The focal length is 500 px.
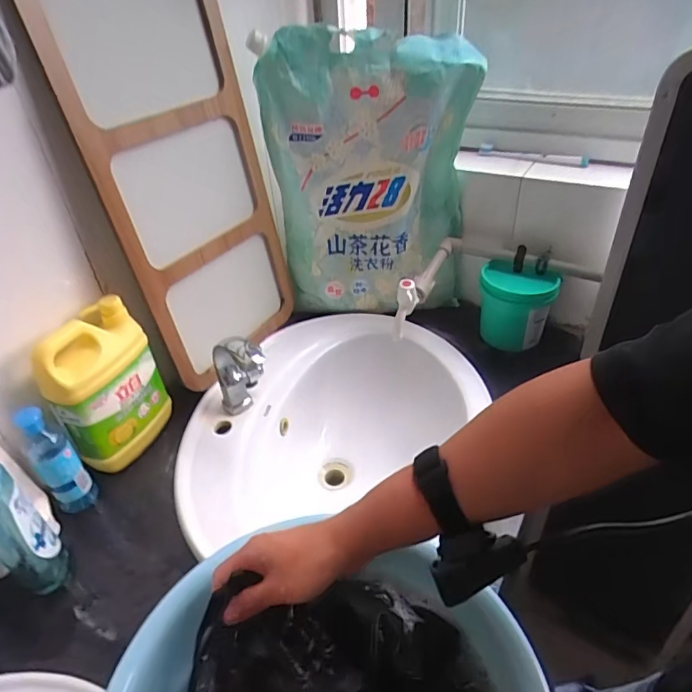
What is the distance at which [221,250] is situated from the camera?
0.780 m

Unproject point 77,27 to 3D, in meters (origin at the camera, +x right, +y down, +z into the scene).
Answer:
(-0.351, -0.417, 0.652)

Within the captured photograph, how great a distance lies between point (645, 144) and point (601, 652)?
3.399 ft

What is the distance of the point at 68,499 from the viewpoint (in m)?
0.649

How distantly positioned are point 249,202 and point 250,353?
283mm

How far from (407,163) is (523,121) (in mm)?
223

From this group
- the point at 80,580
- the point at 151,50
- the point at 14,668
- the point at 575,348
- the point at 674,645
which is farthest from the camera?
the point at 674,645

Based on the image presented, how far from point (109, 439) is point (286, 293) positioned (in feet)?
1.337

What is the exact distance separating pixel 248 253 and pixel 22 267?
328mm

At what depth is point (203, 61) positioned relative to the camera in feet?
2.343

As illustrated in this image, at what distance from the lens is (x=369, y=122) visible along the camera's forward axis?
0.811m

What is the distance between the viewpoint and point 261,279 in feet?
2.888

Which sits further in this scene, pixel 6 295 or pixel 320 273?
pixel 320 273

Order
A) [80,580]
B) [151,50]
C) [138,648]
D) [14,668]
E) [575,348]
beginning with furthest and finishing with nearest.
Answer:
[575,348] → [151,50] → [80,580] → [14,668] → [138,648]

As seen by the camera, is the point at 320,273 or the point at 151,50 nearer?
the point at 151,50

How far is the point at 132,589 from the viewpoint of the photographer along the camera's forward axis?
1.914 ft

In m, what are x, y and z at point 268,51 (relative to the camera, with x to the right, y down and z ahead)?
(-0.117, -0.443, 0.750)

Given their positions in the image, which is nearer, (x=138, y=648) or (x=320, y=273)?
(x=138, y=648)

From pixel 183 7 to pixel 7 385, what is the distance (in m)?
0.523

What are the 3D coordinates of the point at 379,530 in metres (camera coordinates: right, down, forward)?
(0.026, 0.144, 0.388)

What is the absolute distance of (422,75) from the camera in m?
0.770

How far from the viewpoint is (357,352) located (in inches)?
36.33

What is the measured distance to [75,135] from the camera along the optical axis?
1.925 ft
